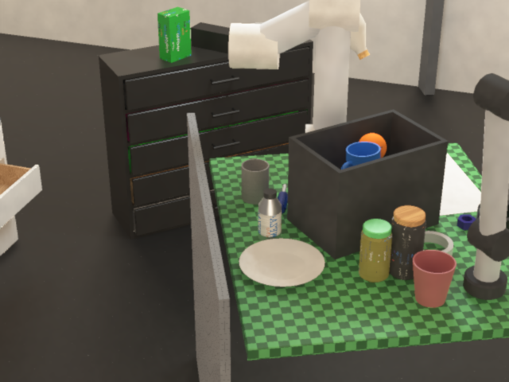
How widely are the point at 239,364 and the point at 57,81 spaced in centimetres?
239.8

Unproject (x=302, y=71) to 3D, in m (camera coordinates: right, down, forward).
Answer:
(0.177, -0.441, 3.412)

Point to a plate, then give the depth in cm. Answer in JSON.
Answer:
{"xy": [281, 262], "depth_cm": 205.5}

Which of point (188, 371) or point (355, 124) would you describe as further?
point (188, 371)

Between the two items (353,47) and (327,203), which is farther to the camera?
(353,47)

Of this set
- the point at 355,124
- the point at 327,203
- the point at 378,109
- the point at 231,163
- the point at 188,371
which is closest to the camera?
the point at 327,203

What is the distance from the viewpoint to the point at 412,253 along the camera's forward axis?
1961mm

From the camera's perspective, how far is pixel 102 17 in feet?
16.640

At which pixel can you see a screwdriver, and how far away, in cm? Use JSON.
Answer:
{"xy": [283, 198], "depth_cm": 225.8}

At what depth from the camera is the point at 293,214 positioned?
218.6 cm

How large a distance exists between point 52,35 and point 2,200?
242.1cm

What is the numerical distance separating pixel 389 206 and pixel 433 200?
134 millimetres

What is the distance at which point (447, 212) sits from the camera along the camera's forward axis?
2.250 metres

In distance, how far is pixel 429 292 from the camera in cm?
189.3

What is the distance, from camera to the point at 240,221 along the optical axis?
221.3cm

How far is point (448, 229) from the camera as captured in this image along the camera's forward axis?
218.2cm

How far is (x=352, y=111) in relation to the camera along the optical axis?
14.433 feet

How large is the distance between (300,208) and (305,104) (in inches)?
54.75

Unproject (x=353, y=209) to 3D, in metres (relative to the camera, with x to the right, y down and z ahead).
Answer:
(0.217, 0.041, 2.030)
